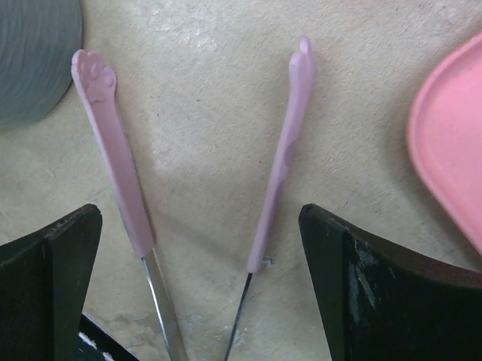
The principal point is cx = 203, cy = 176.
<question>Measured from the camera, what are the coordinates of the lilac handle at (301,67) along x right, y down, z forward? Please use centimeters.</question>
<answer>(3.8, -4.3, 13.4)</answer>
